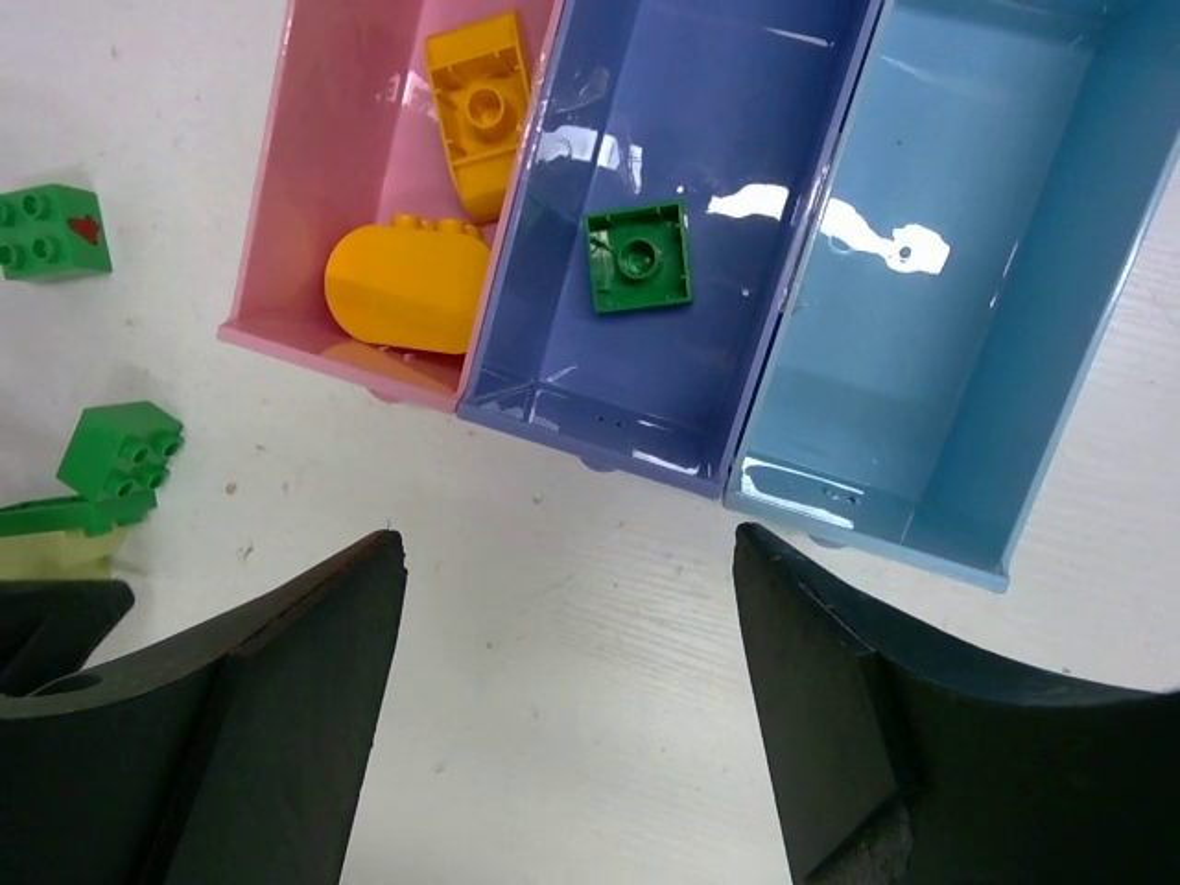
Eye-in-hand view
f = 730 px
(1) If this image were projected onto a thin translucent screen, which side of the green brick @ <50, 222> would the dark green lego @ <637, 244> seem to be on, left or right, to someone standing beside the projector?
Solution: right
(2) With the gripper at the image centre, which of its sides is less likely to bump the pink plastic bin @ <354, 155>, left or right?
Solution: right
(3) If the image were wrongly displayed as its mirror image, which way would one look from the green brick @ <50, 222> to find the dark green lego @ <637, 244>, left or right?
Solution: left
